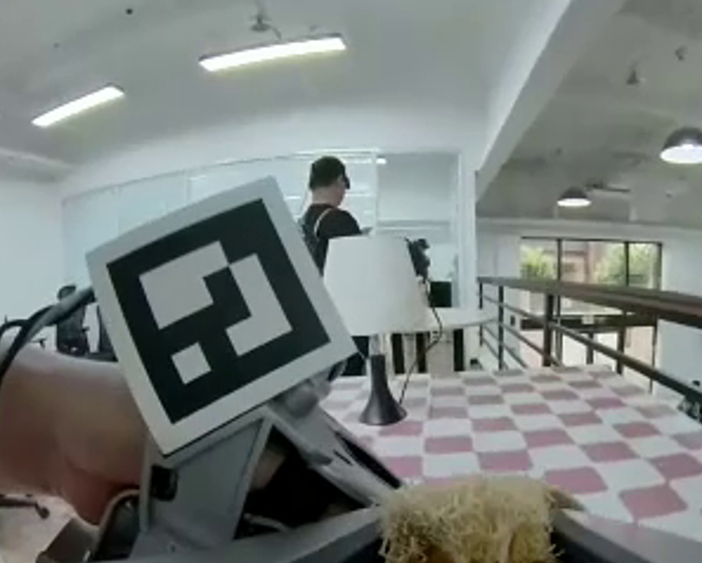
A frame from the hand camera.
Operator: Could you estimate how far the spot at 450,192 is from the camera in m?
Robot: 3.99 meters.
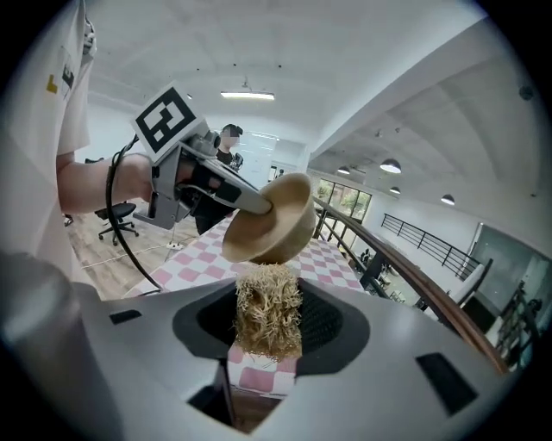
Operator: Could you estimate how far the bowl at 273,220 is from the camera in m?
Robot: 0.17 meters.
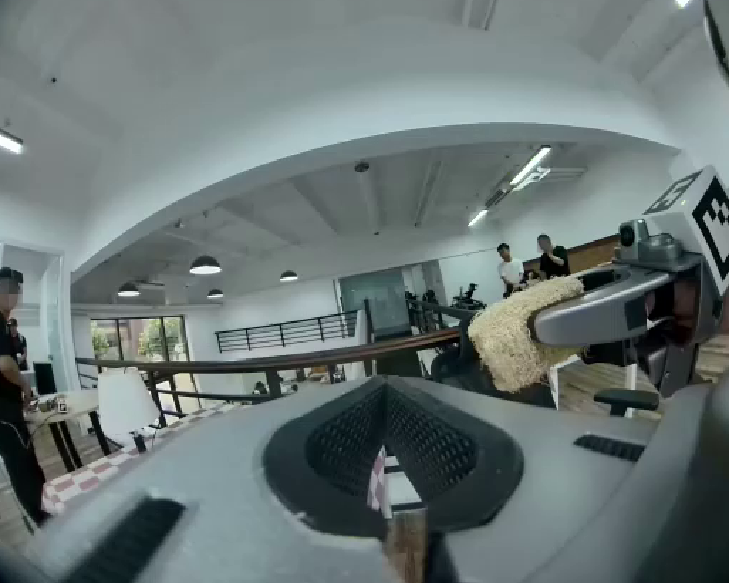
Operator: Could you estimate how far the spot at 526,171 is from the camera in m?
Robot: 2.82 meters.
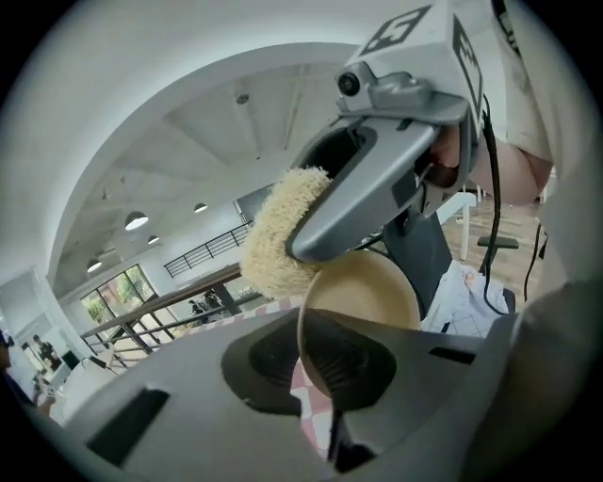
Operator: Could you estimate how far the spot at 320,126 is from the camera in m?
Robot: 4.54 meters.
